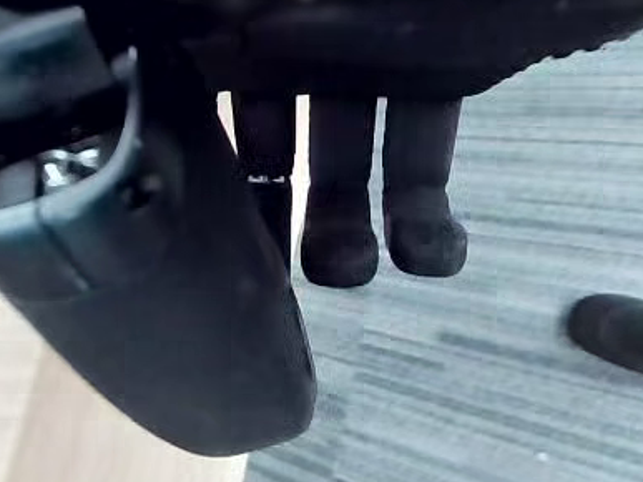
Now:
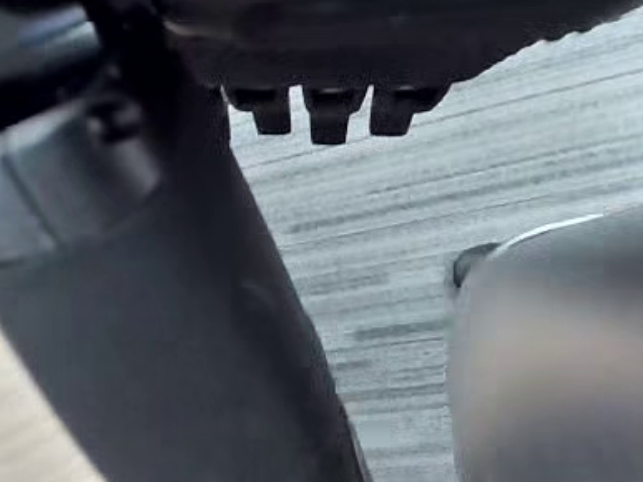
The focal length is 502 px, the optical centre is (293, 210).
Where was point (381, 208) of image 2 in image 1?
[513, 218]
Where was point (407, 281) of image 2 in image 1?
[514, 302]
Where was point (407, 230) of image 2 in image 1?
[535, 250]
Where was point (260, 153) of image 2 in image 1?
hidden
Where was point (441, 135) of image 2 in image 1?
[613, 162]
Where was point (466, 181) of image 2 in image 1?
[622, 222]
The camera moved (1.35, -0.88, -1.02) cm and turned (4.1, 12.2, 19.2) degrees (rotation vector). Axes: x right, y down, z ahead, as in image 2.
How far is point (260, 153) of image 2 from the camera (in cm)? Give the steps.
Match in image 1: hidden, so can't triangulate
Estimated depth ≈ 67.6 cm
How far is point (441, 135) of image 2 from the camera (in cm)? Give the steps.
Match in image 1: (613, 162)
Lens distortion: small
Without the rotation = (613, 162) rotated by (-4.1, -12.2, -19.2) degrees = (455, 125)
Shift in x = 455 - 441 = 14 px
Pixels from centre = 455 - 293 = 162 px
Depth = (focal length * move right - pixels from centre * move ahead) / shift = (502 * 1.35 - 162 * (-1.02)) / 14 = (677.7 - (-165.24)) / 14 = 842.94 / 14 = 60.2 cm
